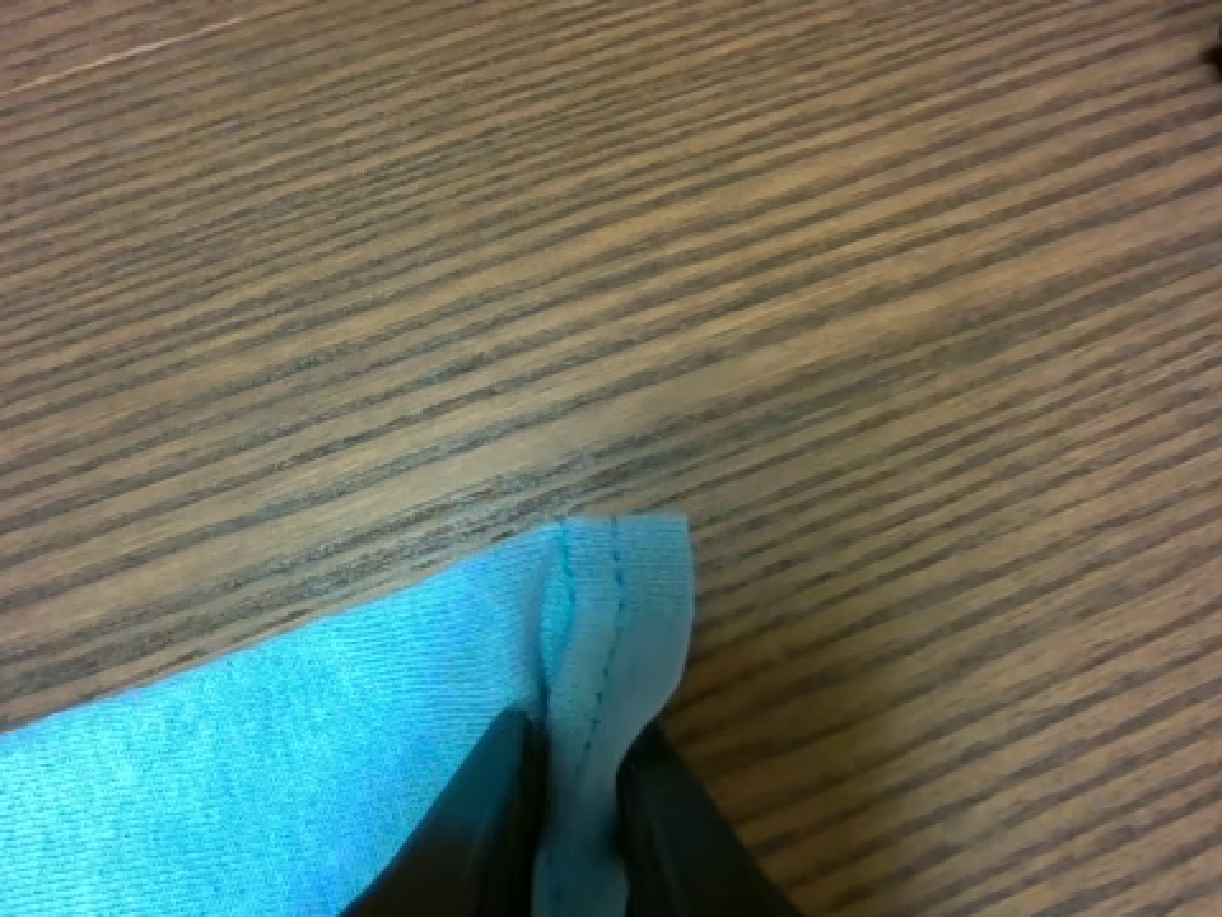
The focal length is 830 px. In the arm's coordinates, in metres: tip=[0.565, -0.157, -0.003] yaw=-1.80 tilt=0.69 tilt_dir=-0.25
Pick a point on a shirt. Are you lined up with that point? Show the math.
Shirt: pixel (619, 599)
Where the gripper would land if lowered vertically: (571, 758)
Gap right in the picture ~ 0.006 m
Gap up in the picture ~ 0.018 m
Picture right, in the arm's axes = (cos(yaw), sin(yaw)) = (cos(-1.80), sin(-1.80)) = (-0.227, -0.974)
Picture up, in the arm's axes = (-sin(yaw), cos(yaw)) = (0.974, -0.227)
Move = gap right * picture right + gap up * picture up = 0.006 * (-0.227, -0.974) + 0.018 * (0.974, -0.227) = (0.016, -0.010) m
Target = tip + move = (0.565, -0.157) + (0.016, -0.010) = (0.581, -0.167) m
Length of the move = sqrt(0.016**2 + (-0.010)**2) = 0.019 m
Lined up (within 0.02 m)? 0.019 < 0.02, so yes
